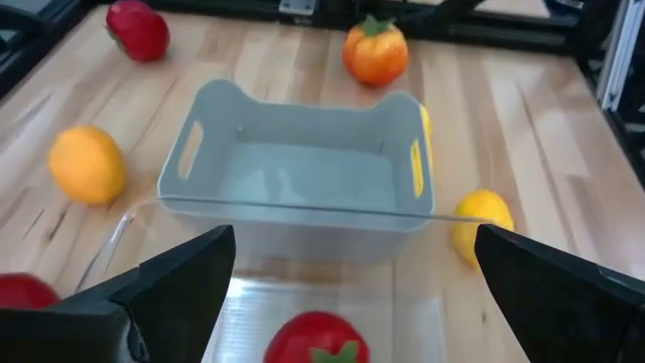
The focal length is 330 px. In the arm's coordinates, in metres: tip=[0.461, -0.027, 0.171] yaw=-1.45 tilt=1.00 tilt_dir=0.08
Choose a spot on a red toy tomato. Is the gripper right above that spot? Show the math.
Red toy tomato: pixel (316, 338)
Spot straight below the gripper: (329, 328)
Error right in the picture ≈ -0.008 m
Error up in the picture ≈ -0.006 m
Picture right, in the arm's axes = (cos(yaw), sin(yaw)) = (cos(-1.45), sin(-1.45)) = (0.121, -0.993)
Picture up, in the arm's axes = (-sin(yaw), cos(yaw)) = (0.993, 0.121)
Move = error right × picture right + error up × picture up = -0.008 × (0.121, -0.993) + (-0.006) × (0.993, 0.121) = (-0.007, 0.007) m
Target = tip + move = (0.461, -0.027) + (-0.007, 0.007) = (0.454, -0.020) m
Length of the move = √((-0.007)² + 0.007²) = 0.010 m
Lined up (within 0.02 m)? 0.010 < 0.02, so yes
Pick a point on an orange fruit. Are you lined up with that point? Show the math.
Orange fruit: pixel (86, 162)
Spot straight below the gripper: (329, 328)
Error right in the picture ≈ -0.204 m
Error up in the picture ≈ 0.127 m
Picture right, in the arm's axes = (cos(yaw), sin(yaw)) = (cos(-1.45), sin(-1.45)) = (0.121, -0.993)
Picture up, in the arm's axes = (-sin(yaw), cos(yaw)) = (0.993, 0.121)
Move = error right × picture right + error up × picture up = -0.204 × (0.121, -0.993) + 0.127 × (0.993, 0.121) = (0.101, 0.218) m
Target = tip + move = (0.461, -0.027) + (0.101, 0.218) = (0.562, 0.191) m
Length of the move = √(0.101² + 0.218²) = 0.240 m
Lined up (within 0.02 m)? 0.240 ≥ 0.02, so no
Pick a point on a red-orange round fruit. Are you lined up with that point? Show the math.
Red-orange round fruit: pixel (375, 48)
Spot straight below the gripper: (329, 328)
Error right in the picture ≈ 0.052 m
Error up in the picture ≈ 0.300 m
Picture right, in the arm's axes = (cos(yaw), sin(yaw)) = (cos(-1.45), sin(-1.45)) = (0.121, -0.993)
Picture up, in the arm's axes = (-sin(yaw), cos(yaw)) = (0.993, 0.121)
Move = error right × picture right + error up × picture up = 0.052 × (0.121, -0.993) + 0.300 × (0.993, 0.121) = (0.304, -0.015) m
Target = tip + move = (0.461, -0.027) + (0.304, -0.015) = (0.765, -0.042) m
Length of the move = √(0.304² + (-0.015)²) = 0.304 m
Lined up (within 0.02 m)? 0.304 ≥ 0.02, so no
